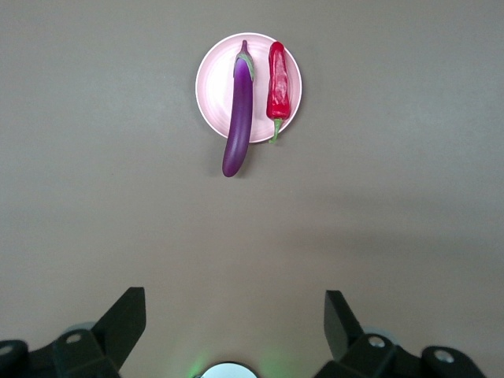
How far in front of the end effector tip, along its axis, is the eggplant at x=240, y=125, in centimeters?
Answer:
about 38.4 cm
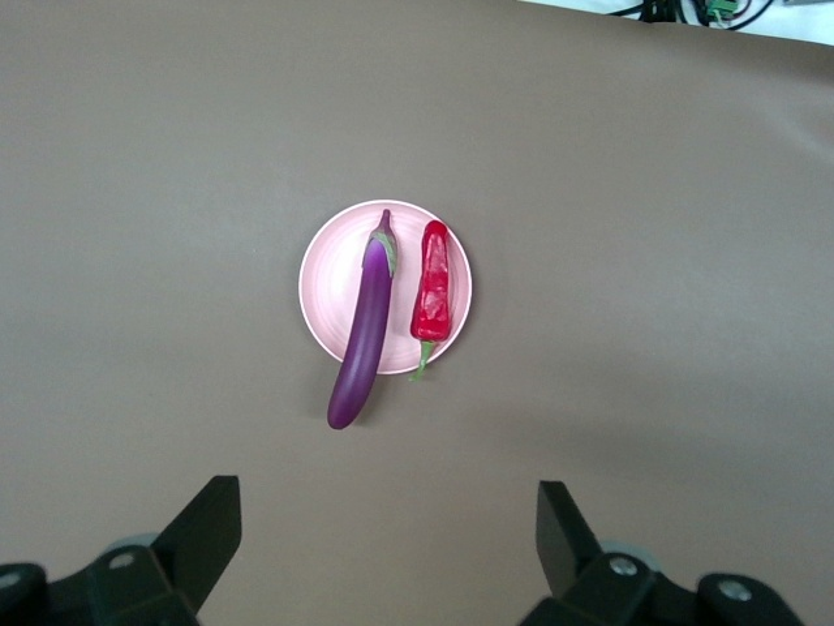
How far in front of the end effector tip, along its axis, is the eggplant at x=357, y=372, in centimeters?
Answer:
about 37.1 cm
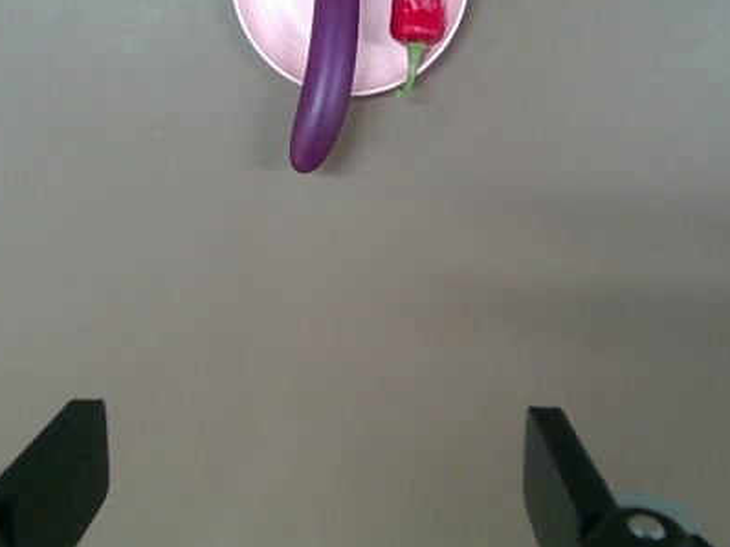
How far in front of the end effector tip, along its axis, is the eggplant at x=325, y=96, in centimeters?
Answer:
about 39.9 cm
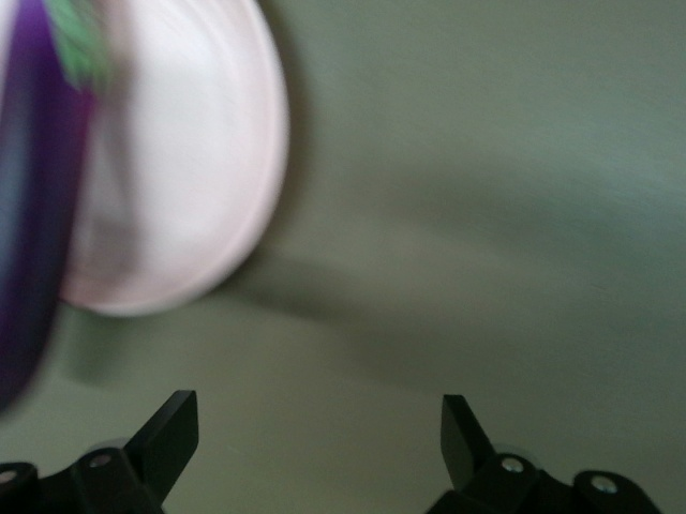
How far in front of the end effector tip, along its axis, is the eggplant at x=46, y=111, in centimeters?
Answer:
about 2.0 cm
